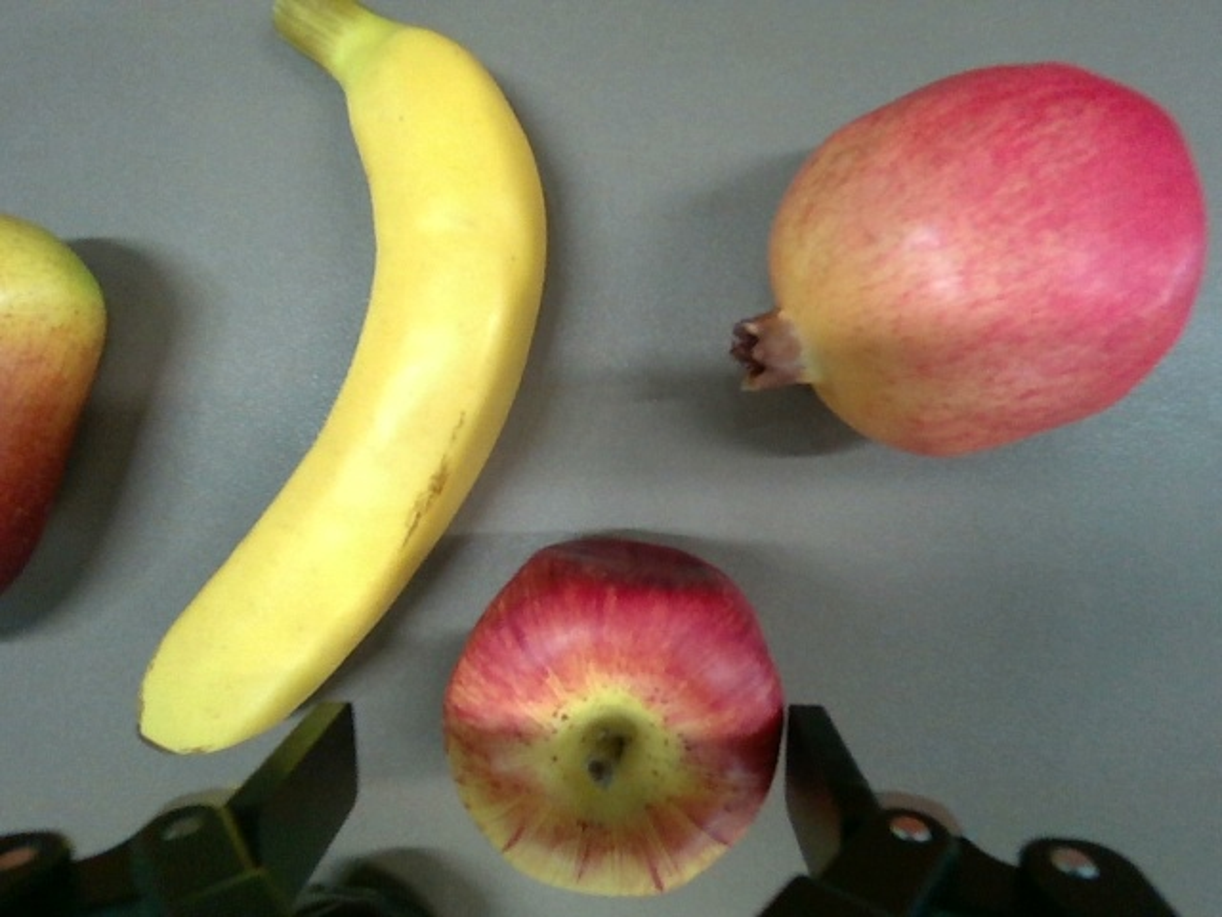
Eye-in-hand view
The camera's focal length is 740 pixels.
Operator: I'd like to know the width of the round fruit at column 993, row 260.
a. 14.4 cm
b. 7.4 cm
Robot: b
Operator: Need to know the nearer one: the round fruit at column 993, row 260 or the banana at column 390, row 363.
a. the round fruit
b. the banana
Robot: a
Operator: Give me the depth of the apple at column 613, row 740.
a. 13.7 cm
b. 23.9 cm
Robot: a
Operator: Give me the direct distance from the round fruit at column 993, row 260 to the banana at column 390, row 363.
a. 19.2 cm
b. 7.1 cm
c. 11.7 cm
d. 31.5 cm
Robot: c
